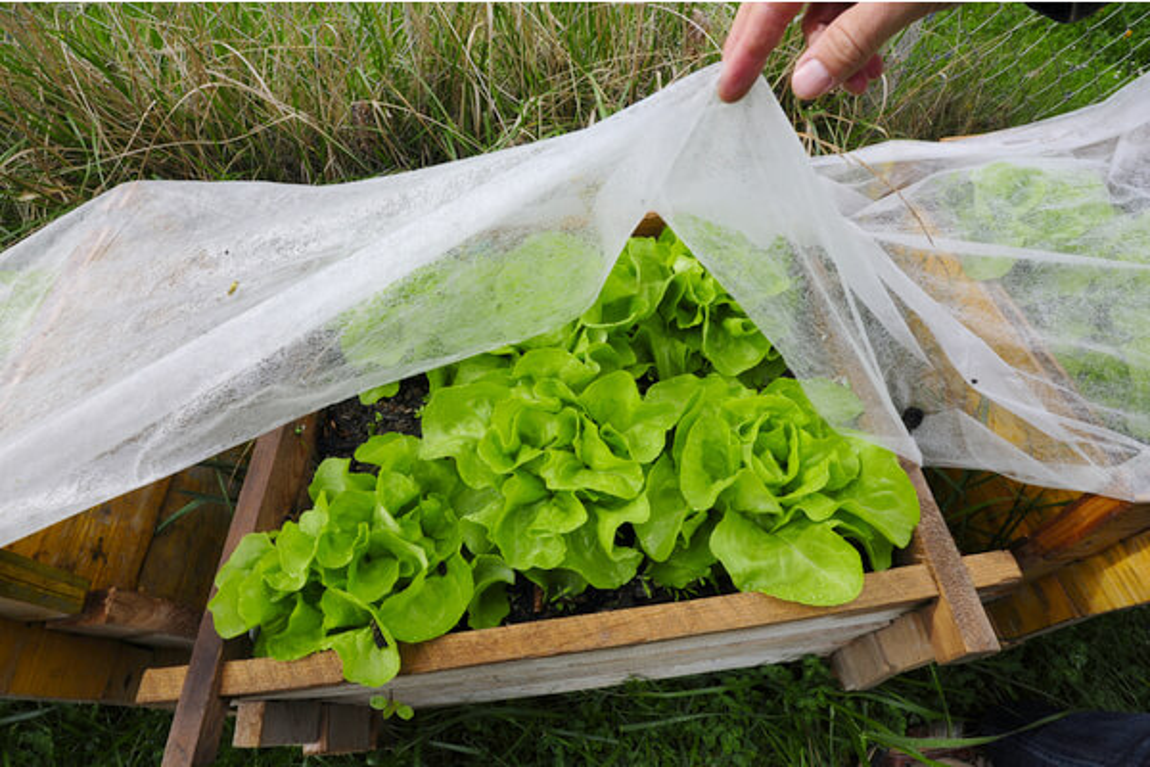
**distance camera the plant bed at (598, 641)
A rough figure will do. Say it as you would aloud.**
sixty-six centimetres

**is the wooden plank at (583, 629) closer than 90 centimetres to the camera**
yes

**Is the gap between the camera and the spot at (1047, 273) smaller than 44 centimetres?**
no

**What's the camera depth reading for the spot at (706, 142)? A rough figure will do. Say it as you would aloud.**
sixty-three centimetres

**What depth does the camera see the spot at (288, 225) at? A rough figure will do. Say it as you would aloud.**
seventy centimetres

